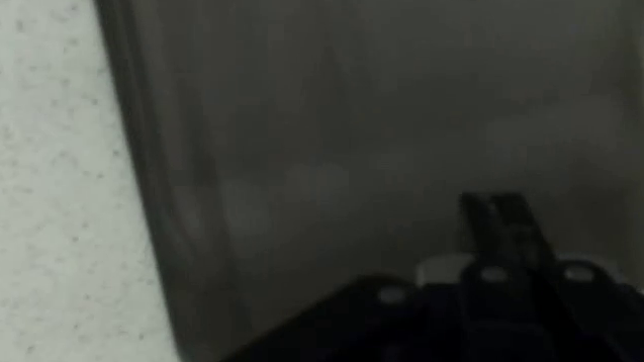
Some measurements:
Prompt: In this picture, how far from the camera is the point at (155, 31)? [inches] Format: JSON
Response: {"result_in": 14.0}

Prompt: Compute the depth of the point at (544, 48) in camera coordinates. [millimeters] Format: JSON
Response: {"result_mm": 417}

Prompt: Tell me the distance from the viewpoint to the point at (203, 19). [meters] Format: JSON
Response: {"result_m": 0.362}

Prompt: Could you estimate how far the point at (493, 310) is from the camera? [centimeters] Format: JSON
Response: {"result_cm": 11.7}

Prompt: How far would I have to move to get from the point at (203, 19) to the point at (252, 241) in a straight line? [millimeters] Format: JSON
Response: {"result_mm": 122}

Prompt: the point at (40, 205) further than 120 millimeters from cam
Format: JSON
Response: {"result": true}

